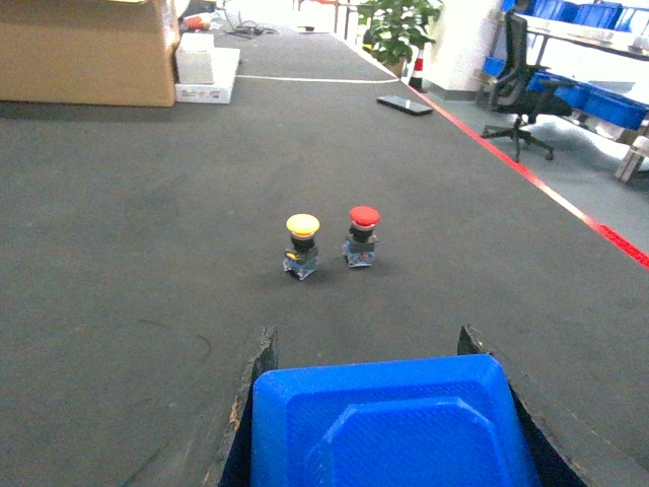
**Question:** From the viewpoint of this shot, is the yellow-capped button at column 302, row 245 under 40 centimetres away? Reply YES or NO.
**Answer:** NO

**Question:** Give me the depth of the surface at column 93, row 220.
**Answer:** 61 centimetres

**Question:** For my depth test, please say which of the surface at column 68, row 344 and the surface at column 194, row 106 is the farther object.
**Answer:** the surface at column 194, row 106

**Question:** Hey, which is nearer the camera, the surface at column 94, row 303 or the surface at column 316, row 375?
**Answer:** the surface at column 316, row 375

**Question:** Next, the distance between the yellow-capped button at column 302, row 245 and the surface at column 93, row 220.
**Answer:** 34 centimetres

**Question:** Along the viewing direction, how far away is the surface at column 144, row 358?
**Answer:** 41 centimetres

